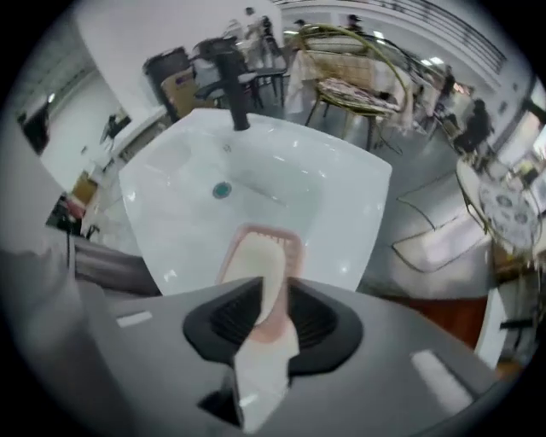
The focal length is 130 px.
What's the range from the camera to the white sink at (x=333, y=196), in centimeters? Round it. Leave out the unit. 19
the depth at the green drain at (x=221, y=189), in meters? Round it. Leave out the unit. 0.36
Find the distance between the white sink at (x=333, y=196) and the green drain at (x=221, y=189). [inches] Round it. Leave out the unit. 12
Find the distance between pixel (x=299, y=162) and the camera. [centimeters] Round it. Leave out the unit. 22
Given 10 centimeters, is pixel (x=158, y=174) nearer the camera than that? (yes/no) no
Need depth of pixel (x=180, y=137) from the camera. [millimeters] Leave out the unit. 351
